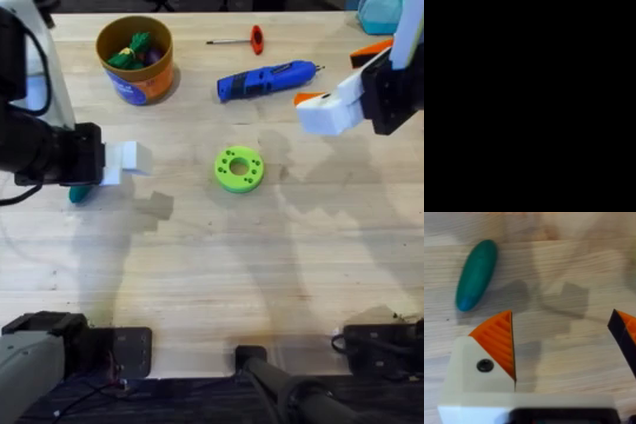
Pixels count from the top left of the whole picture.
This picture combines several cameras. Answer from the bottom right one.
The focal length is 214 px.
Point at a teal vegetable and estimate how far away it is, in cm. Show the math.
Pixel: (476, 275)
Edge pixels: (464, 311), (488, 240)
Size in pixels = √((488 − 464)² + (311 − 240)²) = 75 px
Physical size ≈ 8.5 cm
Depth = focal length × physical size ÷ size in pixels = 214 × 8.5 ÷ 75 = 24.3 cm
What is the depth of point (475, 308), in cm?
26.7
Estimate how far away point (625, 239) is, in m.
0.275
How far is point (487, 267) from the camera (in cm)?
23.5
